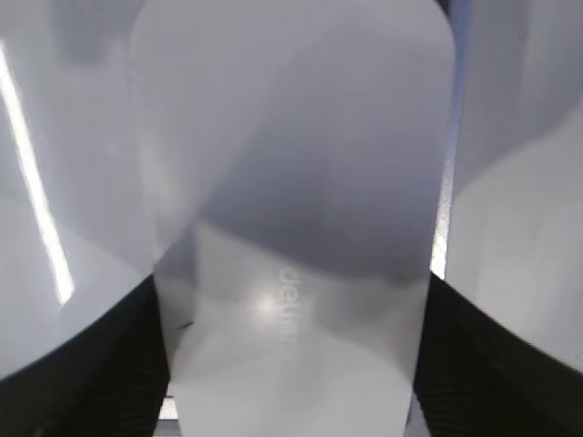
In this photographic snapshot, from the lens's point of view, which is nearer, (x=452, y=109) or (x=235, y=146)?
(x=235, y=146)

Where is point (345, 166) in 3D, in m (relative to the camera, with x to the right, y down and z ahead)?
(0.010, -0.007, 0.084)

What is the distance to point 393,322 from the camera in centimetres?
10.0

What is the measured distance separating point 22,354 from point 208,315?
98mm

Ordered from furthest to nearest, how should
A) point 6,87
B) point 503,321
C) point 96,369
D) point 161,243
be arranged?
point 503,321 > point 6,87 > point 161,243 > point 96,369

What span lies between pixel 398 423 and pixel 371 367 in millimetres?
24

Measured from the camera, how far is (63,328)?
15.1cm

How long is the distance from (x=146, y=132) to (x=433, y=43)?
5.3 cm

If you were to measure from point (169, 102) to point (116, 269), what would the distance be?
7.9 cm

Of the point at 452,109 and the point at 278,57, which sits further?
the point at 452,109

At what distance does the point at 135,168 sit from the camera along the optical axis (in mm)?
126

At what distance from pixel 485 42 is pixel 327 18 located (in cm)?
6.4

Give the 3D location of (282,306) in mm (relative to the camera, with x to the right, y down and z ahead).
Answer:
(-2, 23, 98)

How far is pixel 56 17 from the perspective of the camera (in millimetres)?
110

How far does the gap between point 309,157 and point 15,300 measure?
120 millimetres

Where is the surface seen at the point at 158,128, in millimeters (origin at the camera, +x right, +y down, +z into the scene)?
(-25, -13, 83)

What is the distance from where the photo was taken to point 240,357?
105mm

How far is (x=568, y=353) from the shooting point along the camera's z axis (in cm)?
16.3

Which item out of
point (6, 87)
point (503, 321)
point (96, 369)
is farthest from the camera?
point (503, 321)

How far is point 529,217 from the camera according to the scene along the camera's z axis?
0.458 ft

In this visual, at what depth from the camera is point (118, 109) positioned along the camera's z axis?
11.9 centimetres

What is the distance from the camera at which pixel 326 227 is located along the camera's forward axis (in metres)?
0.090

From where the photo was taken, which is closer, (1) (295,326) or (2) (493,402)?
(2) (493,402)
